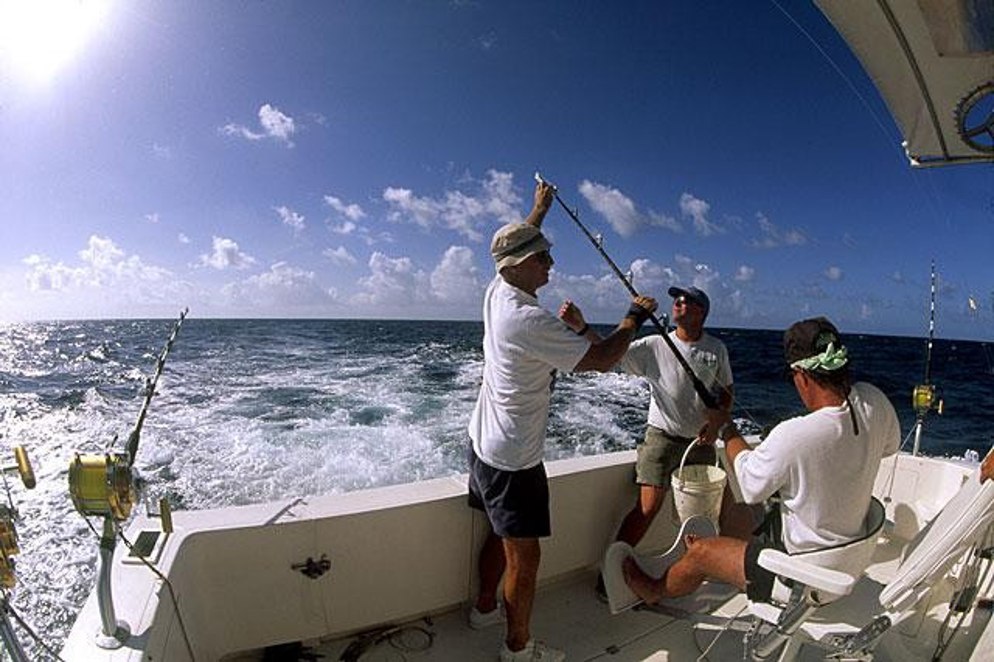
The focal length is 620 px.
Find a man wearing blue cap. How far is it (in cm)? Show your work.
Pixel: (677, 411)
Edge pixels: (603, 594), (690, 286)
Apparent span = sqrt((690 - 603)^2 + (594 - 286)^2) = 320 px
True span: about 168.2 cm
Depth = focal length * true span / apparent span = 620 * 168.2 / 320 = 325.9 cm
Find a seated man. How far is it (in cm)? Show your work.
Pixel: (795, 470)
Edge pixels: (656, 600), (861, 383)
Apparent span = sqrt((861 - 656)^2 + (600 - 383)^2) = 299 px
True span: about 108.6 cm
Depth = focal length * true span / apparent span = 620 * 108.6 / 299 = 225.2 cm
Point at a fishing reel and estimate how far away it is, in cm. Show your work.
Pixel: (103, 485)
Edge pixels: (70, 462), (132, 505)
Apparent span = sqrt((132 - 70)^2 + (505 - 462)^2) = 75 px
True span: about 20.3 cm
Depth = focal length * true span / apparent span = 620 * 20.3 / 75 = 167.8 cm
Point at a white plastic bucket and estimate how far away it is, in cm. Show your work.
Pixel: (698, 488)
Edge pixels: (693, 442), (701, 513)
Apparent span = sqrt((701 - 693)^2 + (513 - 442)^2) = 71 px
True span: about 35.1 cm
Depth = focal length * true span / apparent span = 620 * 35.1 / 71 = 306.5 cm
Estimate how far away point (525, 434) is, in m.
2.516
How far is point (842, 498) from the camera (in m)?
2.237
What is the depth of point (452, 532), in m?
2.881
